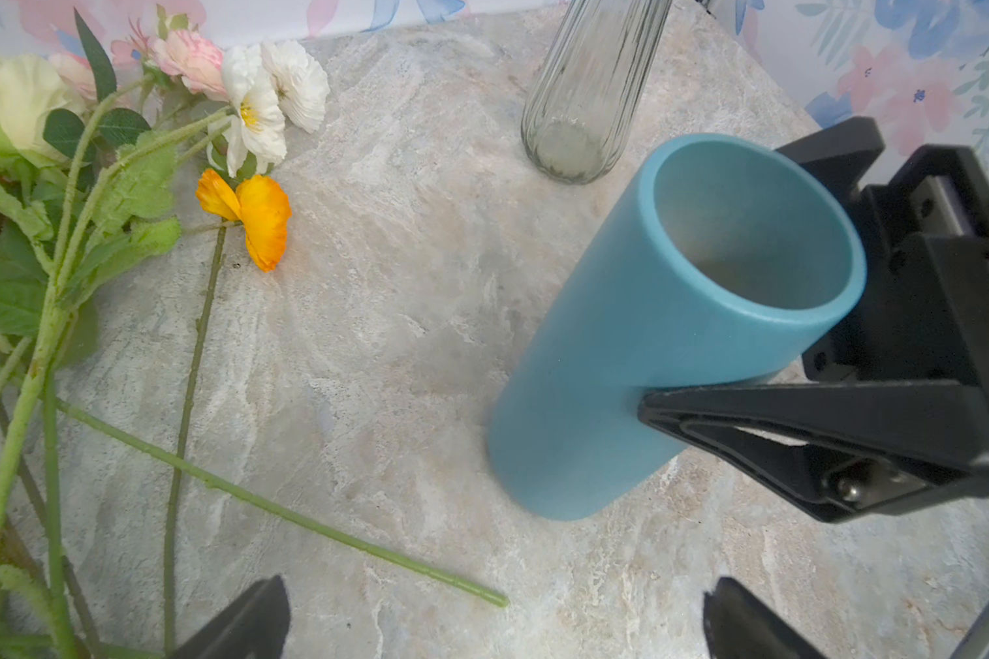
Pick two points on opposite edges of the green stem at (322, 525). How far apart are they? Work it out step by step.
True span ≈ 27.1 cm
Edges: (64, 412), (505, 606)
Span in pixels = sqrt((505 - 64)^2 + (606 - 412)^2) = 482 px
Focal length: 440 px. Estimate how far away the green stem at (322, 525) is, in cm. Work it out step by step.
Distance = focal length * true span / span in pixels = 440 * 27.1 / 482 = 24.7 cm
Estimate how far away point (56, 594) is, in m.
0.21
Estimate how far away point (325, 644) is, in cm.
24.4
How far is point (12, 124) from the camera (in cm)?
26.5
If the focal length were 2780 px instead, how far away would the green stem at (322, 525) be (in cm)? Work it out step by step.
Distance = focal length * true span / span in pixels = 2780 * 27.1 / 482 = 156.3 cm
